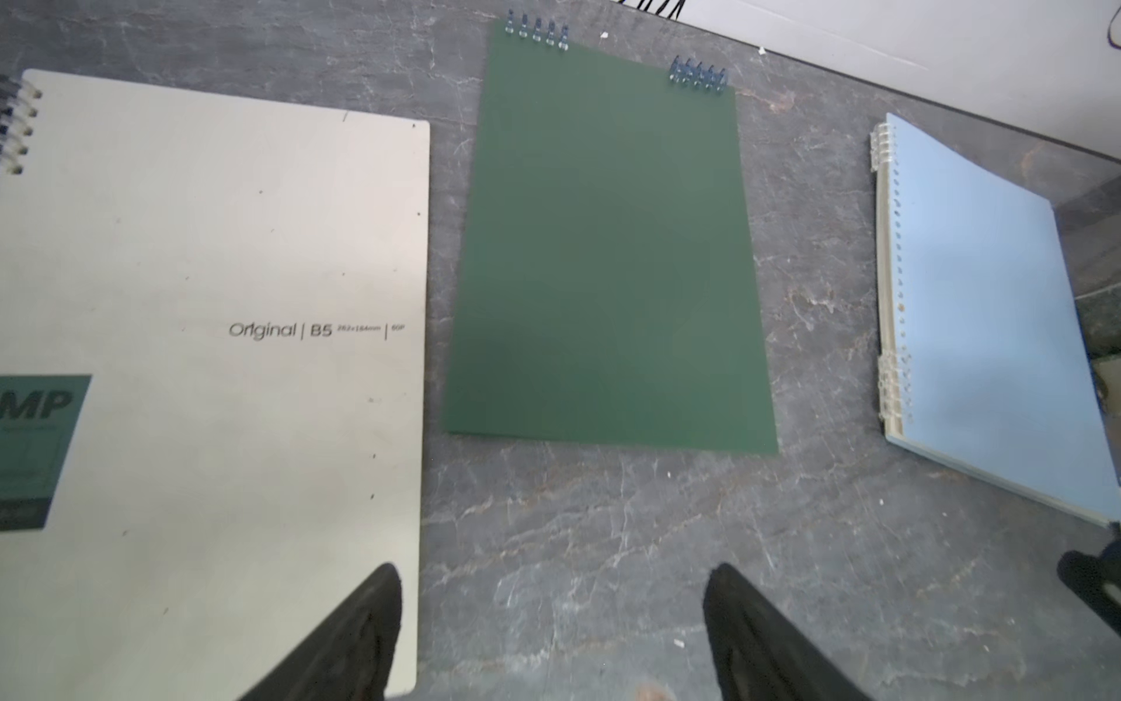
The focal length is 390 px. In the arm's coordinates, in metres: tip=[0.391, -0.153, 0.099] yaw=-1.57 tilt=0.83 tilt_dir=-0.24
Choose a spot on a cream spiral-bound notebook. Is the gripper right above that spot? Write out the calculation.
Cream spiral-bound notebook: pixel (212, 304)
Going straight down, the gripper lands at: (507, 539)
Offset right in the image ≈ -0.139 m
Offset up in the image ≈ 0.096 m
Image right, in the arm's axes = (cos(yaw), sin(yaw)) = (cos(-1.57), sin(-1.57)) = (0.001, -1.000)
Image up, in the arm's axes = (-sin(yaw), cos(yaw)) = (1.000, 0.001)
Move = offset right × image right + offset up × image up = -0.139 × (0.001, -1.000) + 0.096 × (1.000, 0.001) = (0.096, 0.139) m
Goal = tip + move = (0.391, -0.153) + (0.096, 0.139) = (0.487, -0.014) m
Length of the move = √(0.096² + 0.139²) = 0.169 m
Lined up (within 0.02 m)? 0.169 ≥ 0.02, so no
